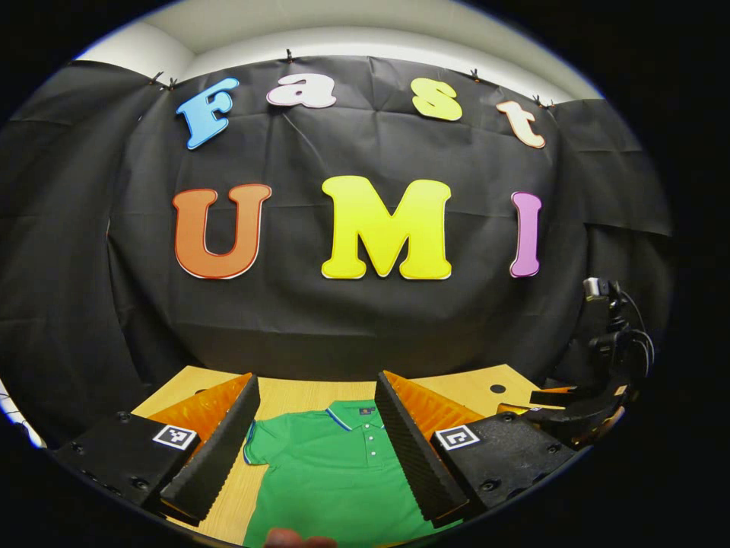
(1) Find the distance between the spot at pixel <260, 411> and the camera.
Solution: Close to 16.6 inches.
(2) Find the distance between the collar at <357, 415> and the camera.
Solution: Close to 17.5 inches.
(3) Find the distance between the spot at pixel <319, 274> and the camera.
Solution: Close to 23.0 inches.
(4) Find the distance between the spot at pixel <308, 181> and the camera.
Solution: Close to 22.1 inches.
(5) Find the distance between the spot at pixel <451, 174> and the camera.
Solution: Close to 23.8 inches.
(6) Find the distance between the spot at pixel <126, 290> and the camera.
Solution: Close to 18.0 inches.
